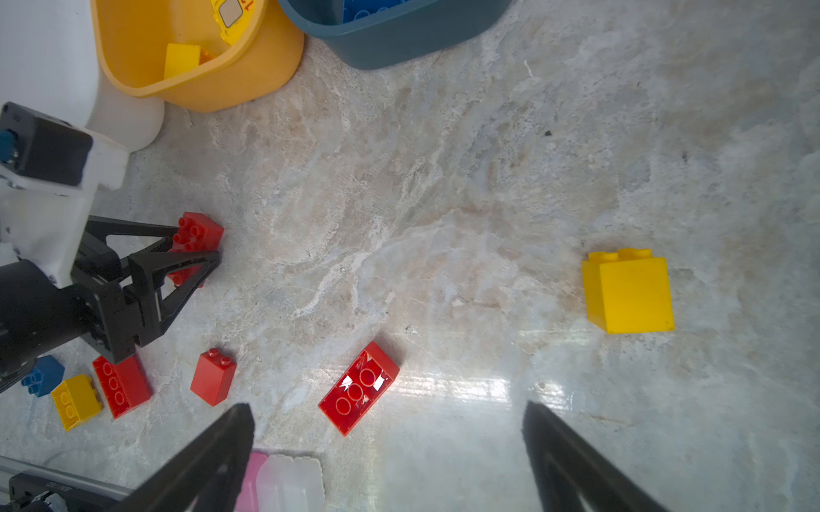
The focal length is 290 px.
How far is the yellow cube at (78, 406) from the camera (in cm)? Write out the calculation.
Real size ≈ 5.1 cm
Edges: (68, 379), (85, 422)
Size in pixels = √((85 − 68)² + (422 − 379)²) = 46 px
Depth = focal length × real size / size in pixels = 290 × 5.1 / 46 = 32.2 cm
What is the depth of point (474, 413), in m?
0.219
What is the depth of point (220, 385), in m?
0.273
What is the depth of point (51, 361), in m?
0.361
